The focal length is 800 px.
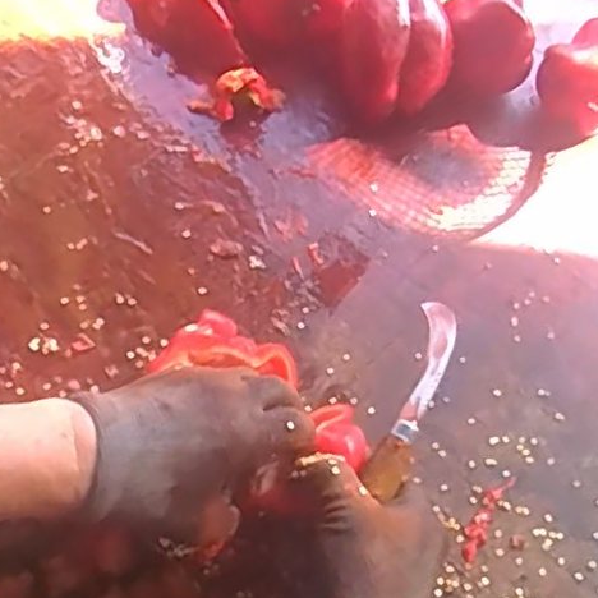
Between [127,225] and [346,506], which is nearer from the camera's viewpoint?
[346,506]

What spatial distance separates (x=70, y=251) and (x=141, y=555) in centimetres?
25.3

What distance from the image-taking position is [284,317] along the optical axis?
581 mm

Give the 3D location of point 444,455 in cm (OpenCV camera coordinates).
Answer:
(9.7, 10.5, 53.0)

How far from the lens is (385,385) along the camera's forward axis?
0.55m

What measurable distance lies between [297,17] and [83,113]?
0.20m

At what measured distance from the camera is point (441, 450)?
530 mm

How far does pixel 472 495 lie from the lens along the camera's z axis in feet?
1.70

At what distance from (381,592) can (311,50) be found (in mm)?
469

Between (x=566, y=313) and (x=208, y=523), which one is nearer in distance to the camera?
(x=208, y=523)

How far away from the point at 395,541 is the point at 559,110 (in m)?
0.42

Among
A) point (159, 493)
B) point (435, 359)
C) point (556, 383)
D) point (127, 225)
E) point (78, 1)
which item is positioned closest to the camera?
point (159, 493)

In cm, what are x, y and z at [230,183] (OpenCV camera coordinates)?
(-5.5, -9.3, 64.4)

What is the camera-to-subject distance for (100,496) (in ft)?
1.28

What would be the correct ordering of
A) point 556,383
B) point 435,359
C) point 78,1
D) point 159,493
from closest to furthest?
point 159,493 < point 435,359 < point 556,383 < point 78,1

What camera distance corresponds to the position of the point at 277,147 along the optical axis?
0.67 meters

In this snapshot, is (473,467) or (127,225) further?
(127,225)

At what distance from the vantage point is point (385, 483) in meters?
0.46

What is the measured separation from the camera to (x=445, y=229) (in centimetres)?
62.9

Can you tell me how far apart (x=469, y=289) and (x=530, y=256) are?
59 mm

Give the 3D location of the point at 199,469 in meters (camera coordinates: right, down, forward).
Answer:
(-0.051, 0.088, 0.407)

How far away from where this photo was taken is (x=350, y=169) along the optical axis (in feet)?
2.15

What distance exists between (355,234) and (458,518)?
0.23 meters
